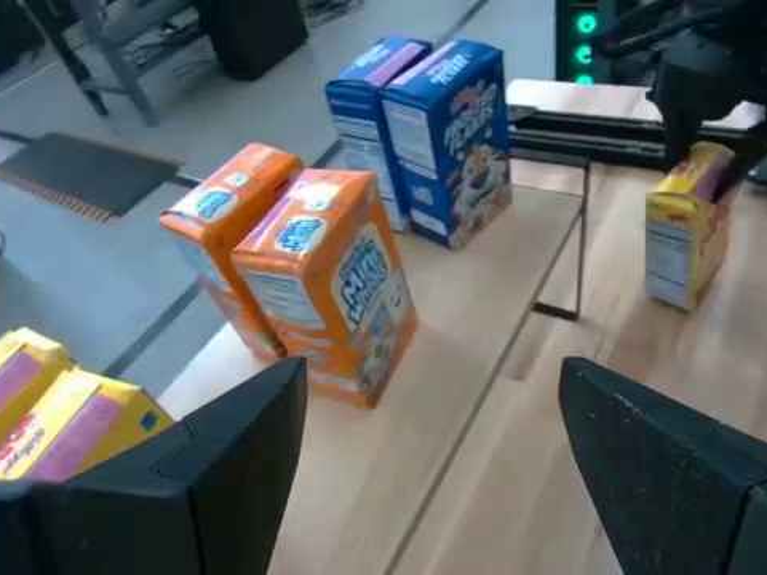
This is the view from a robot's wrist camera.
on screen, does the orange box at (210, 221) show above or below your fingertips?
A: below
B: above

B

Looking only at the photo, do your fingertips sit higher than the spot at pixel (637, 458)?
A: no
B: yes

B

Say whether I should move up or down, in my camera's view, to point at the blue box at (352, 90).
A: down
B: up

B

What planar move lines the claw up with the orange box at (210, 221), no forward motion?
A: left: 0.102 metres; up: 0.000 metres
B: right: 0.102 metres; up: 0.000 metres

A

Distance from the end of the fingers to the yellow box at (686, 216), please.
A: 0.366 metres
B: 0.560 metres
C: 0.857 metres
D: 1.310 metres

A

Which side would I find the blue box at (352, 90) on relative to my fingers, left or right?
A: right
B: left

B

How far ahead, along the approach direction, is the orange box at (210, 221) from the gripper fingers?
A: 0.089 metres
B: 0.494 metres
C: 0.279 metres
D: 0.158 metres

D

